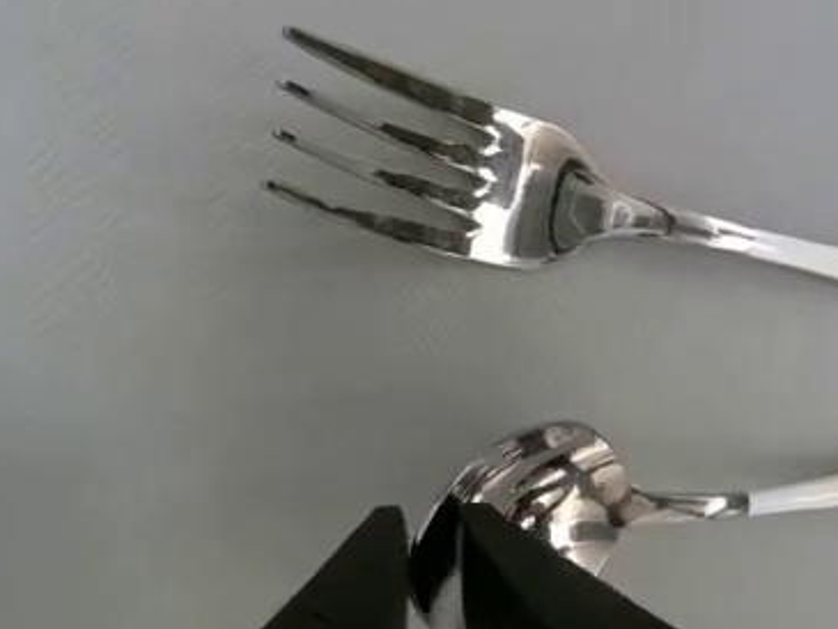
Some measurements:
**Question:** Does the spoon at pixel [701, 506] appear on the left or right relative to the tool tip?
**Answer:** Right.

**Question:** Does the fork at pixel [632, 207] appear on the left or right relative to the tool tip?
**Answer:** Right.

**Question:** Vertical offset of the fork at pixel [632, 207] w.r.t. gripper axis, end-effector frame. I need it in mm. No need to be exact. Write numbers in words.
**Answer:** Up forty-three millimetres.

